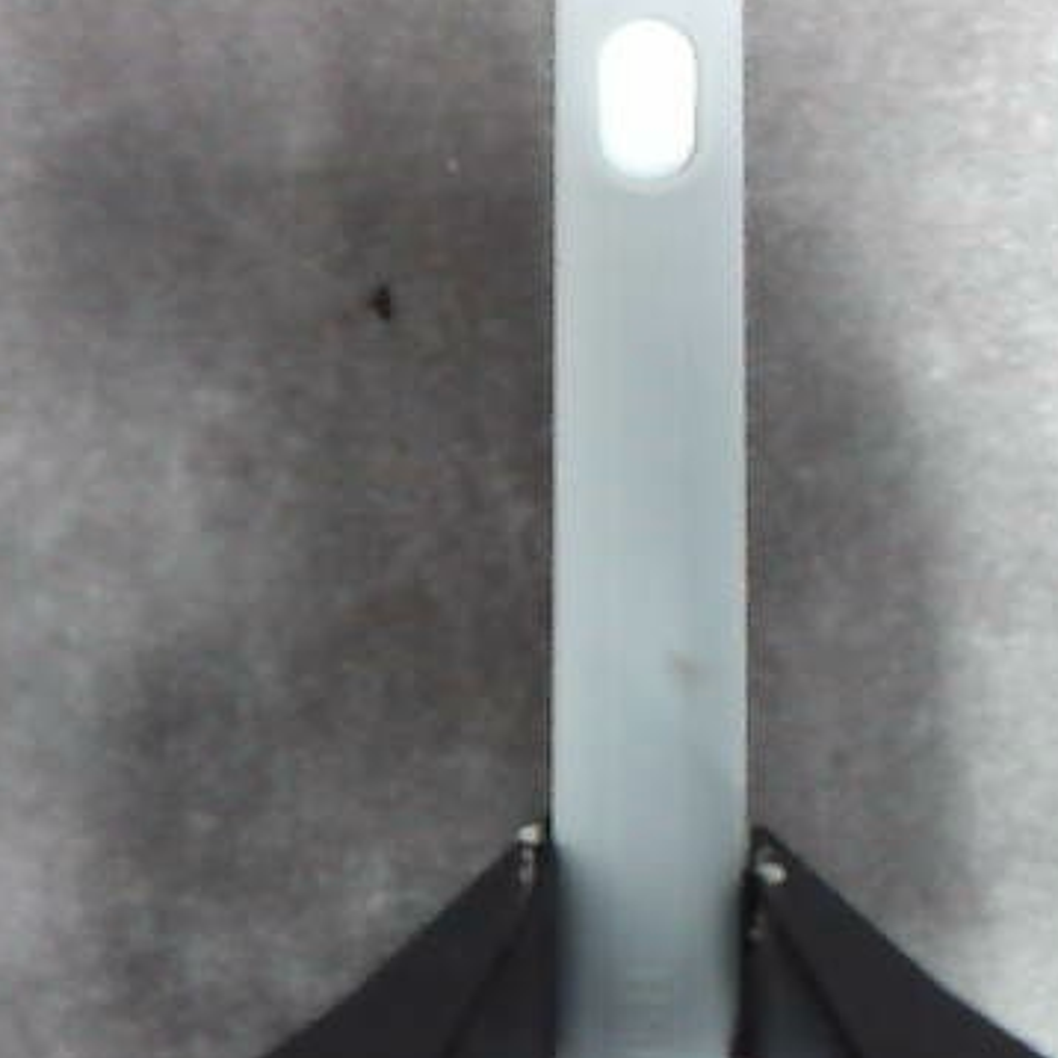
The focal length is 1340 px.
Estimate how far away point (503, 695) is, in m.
0.146
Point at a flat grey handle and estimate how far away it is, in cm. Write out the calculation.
Position in the image: (645, 633)
Edge pixels: (554, 601), (746, 603)
Span in the image = sqrt((746 - 554)^2 + (603 - 601)^2) = 192 px
Actual span: about 1.7 cm
Depth = focal length * actual span / span in the image = 1340 * 1.7 / 192 = 11.9 cm
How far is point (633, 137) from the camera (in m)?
0.119
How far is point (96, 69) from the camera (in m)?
0.150
